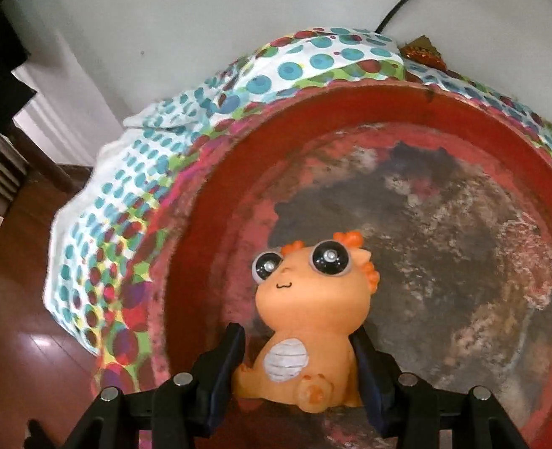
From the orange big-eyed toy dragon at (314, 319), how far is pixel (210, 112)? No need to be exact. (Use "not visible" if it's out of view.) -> 313 mm.
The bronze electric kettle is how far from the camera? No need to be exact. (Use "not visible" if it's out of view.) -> not visible
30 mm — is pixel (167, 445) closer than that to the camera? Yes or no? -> No.
